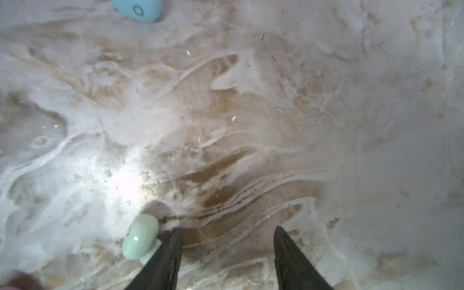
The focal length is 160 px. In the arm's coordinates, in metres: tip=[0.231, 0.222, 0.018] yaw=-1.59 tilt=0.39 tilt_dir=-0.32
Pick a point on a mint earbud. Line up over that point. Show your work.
Mint earbud: at (140, 237)
Going straight down, the gripper lands at: (228, 230)
Offset right in the picture ≈ -0.048 m
Offset up in the picture ≈ 0.005 m (measured parallel to the ground, though from here the point appears below the landing spot)
Picture right, in the arm's axes = (cos(yaw), sin(yaw)) = (cos(-1.59), sin(-1.59)) = (-0.019, -1.000)
Picture up, in the arm's axes = (-sin(yaw), cos(yaw)) = (1.000, -0.019)
Move = offset right · picture right + offset up · picture up = -0.048 · (-0.019, -1.000) + 0.005 · (1.000, -0.019) = (0.006, 0.048) m
New position = tip + move = (0.231, 0.222) + (0.006, 0.048) = (0.237, 0.270) m
Distance to move = √(0.006² + 0.048²) = 0.048 m
Already lined up (within 0.02 m)? 0.048 ≥ 0.02, so no
